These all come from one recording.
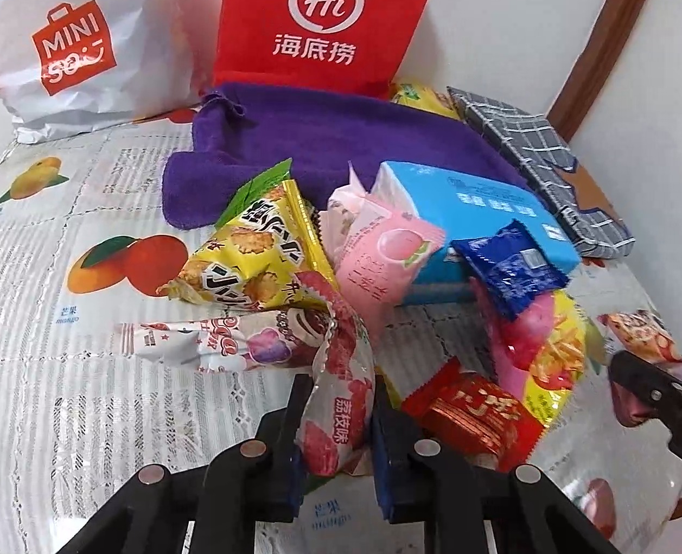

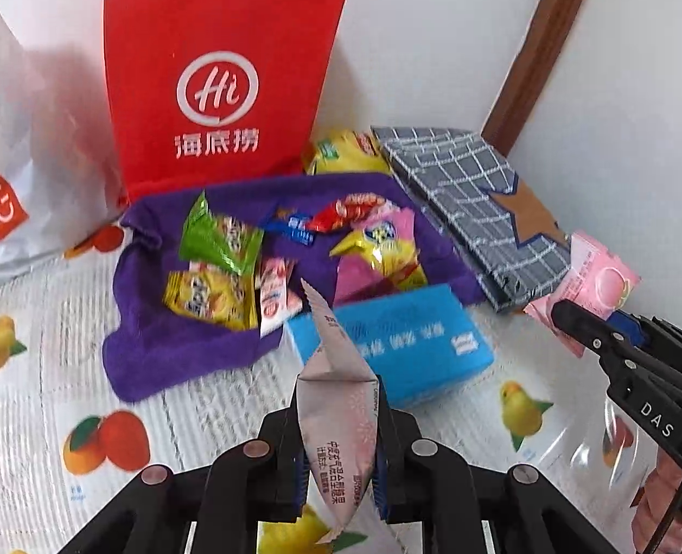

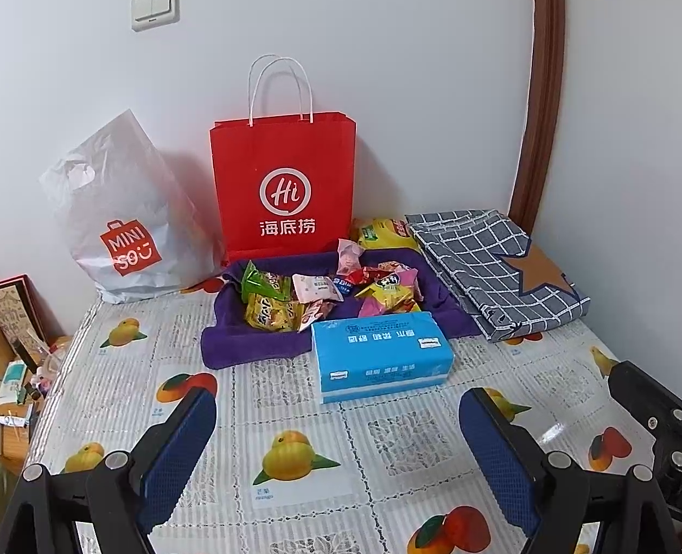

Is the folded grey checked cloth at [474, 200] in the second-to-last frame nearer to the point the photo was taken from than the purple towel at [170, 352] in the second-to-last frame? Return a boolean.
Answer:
false
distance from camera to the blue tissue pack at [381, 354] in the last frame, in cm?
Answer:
~35.6 cm
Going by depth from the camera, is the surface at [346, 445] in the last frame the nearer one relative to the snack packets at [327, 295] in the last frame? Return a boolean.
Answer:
true
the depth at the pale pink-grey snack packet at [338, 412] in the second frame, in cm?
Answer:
~8.1 cm
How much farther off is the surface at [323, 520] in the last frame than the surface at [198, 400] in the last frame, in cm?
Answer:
~14.5 cm
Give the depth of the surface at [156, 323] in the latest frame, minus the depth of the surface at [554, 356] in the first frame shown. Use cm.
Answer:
31.7 cm
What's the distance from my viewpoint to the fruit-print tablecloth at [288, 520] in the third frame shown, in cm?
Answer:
~24.0 cm
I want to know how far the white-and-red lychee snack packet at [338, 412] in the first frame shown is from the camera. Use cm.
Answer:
~8.6 cm
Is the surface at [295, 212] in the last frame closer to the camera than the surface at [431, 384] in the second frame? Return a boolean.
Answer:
false
